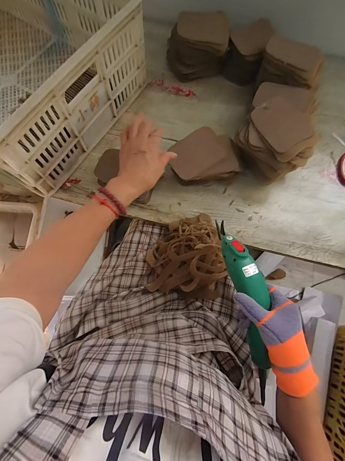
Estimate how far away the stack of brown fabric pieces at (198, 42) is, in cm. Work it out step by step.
Endpoints: (192, 11), (192, 80)
Real size: about 17.5 cm
Size in pixels = 80 - 11 = 69 px
Focal length: about 220 px
Depth = focal length * real size / size in pixels = 220 * 17.5 / 69 = 55.8 cm
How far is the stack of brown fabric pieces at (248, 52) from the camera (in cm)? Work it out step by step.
Endpoints: (263, 18), (236, 84)
Real size: about 18.5 cm
Size in pixels = sqrt((263 - 236)^2 + (84 - 18)^2) = 71 px
Depth = focal length * real size / size in pixels = 220 * 18.5 / 71 = 57.3 cm
